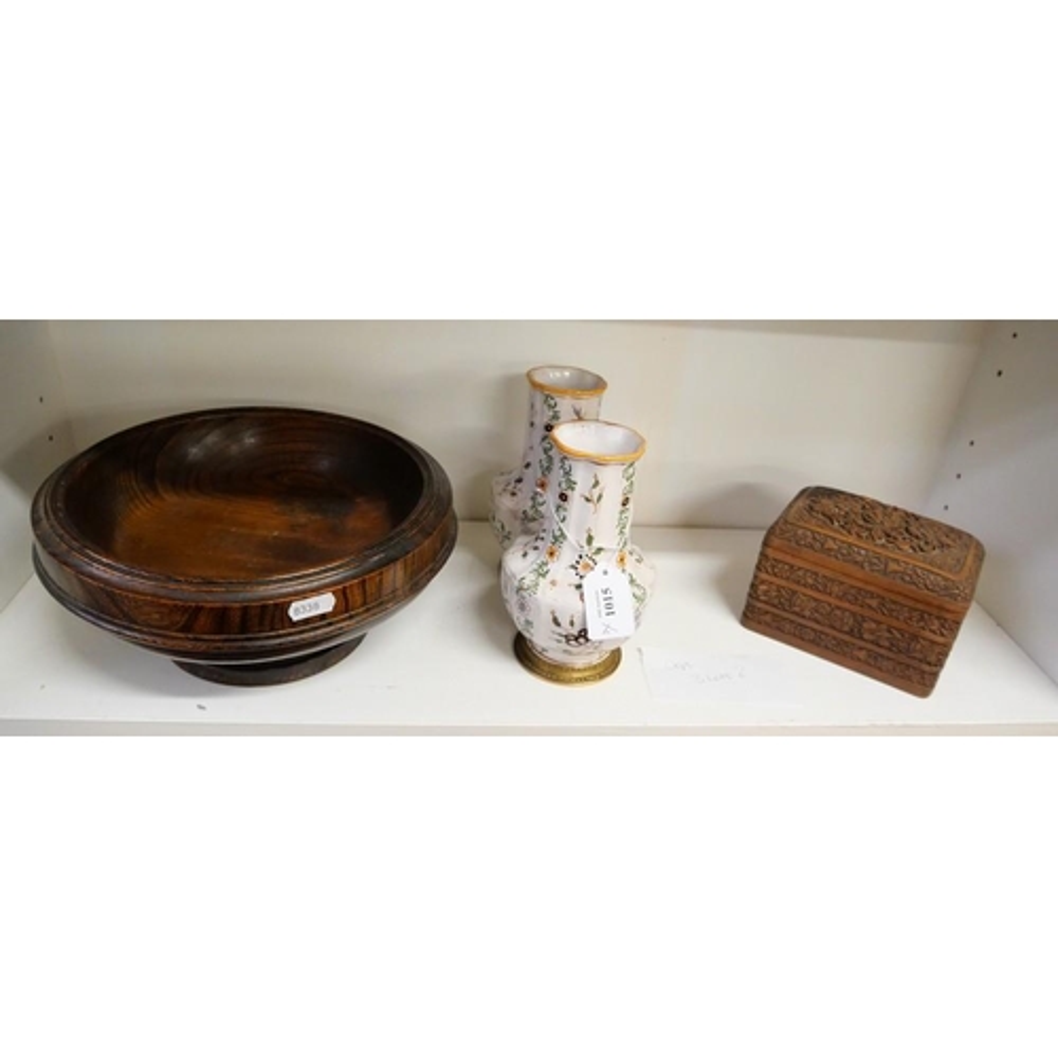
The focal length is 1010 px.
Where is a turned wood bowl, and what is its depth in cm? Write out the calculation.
Pixel: (244, 536)
Endpoints: (37, 549), (455, 527)
Size in the image = sqrt((455 - 37)^2 + (549 - 527)^2) = 419 px
True size: about 32.7 cm
Depth = focal length * true size / size in the image = 1010 * 32.7 / 419 = 78.8 cm
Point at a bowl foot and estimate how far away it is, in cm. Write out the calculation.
Pixel: (271, 667)
Endpoints: (178, 667), (362, 640)
Size in the image = sqrt((362 - 178)^2 + (667 - 640)^2) = 186 px
True size: about 14.0 cm
Depth = focal length * true size / size in the image = 1010 * 14.0 / 186 = 76.0 cm
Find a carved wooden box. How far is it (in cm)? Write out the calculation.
Pixel: (864, 587)
Endpoints: (760, 557), (963, 614)
Size in the image = sqrt((963 - 760)^2 + (614 - 557)^2) = 211 px
True size: about 16.7 cm
Depth = focal length * true size / size in the image = 1010 * 16.7 / 211 = 79.9 cm
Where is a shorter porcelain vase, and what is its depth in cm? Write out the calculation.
Pixel: (578, 555)
Endpoints: (557, 682), (599, 422)
Size in the image = sqrt((599 - 557)^2 + (682 - 422)^2) = 263 px
True size: about 19.2 cm
Depth = focal length * true size / size in the image = 1010 * 19.2 / 263 = 73.7 cm
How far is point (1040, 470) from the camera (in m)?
0.83
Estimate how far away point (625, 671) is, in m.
0.80
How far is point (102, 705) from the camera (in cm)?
73.7
